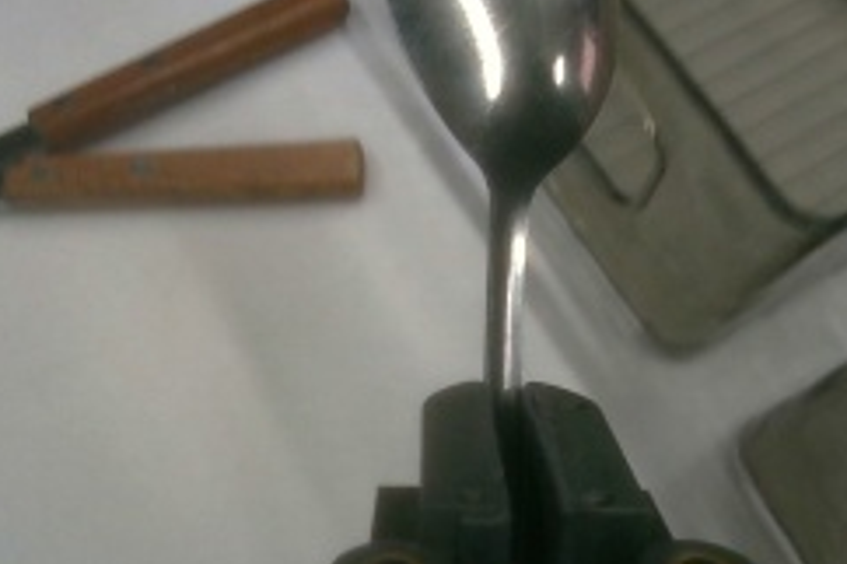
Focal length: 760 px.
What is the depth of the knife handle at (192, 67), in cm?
21.7
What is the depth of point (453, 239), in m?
0.219
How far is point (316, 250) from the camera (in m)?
0.217
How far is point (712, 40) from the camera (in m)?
0.243
